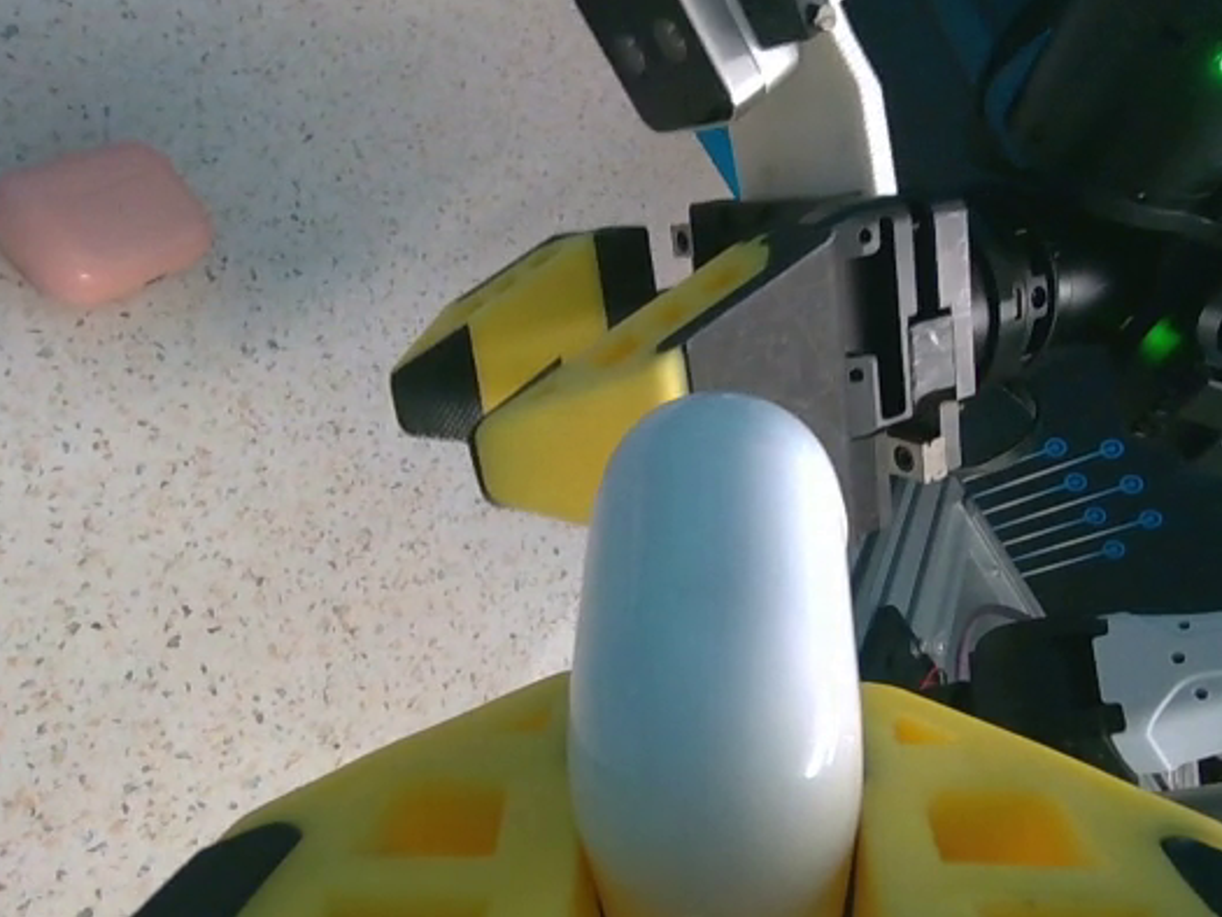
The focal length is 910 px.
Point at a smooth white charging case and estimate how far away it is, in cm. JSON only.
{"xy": [715, 636], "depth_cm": 5.9}
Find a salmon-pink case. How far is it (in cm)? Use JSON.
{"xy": [98, 222], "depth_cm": 27.4}
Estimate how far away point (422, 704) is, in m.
0.32
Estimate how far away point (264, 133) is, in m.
0.36
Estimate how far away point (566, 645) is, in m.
0.39
